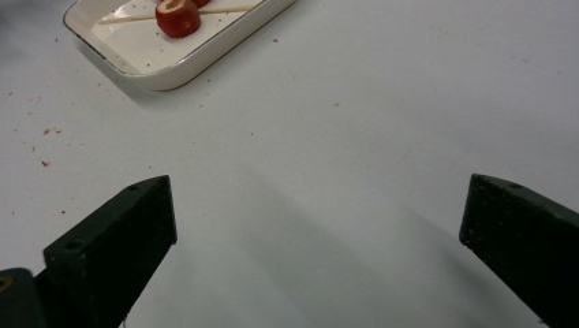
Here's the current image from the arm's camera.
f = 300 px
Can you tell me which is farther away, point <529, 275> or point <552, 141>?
Point <552, 141>

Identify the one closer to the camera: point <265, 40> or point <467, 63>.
Point <467, 63>

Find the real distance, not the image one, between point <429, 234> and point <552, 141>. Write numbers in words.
Three inches

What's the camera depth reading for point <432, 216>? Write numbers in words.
Four inches

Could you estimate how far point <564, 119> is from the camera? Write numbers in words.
Five inches

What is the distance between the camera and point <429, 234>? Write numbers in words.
Four inches

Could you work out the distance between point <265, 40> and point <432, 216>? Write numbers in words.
Six inches

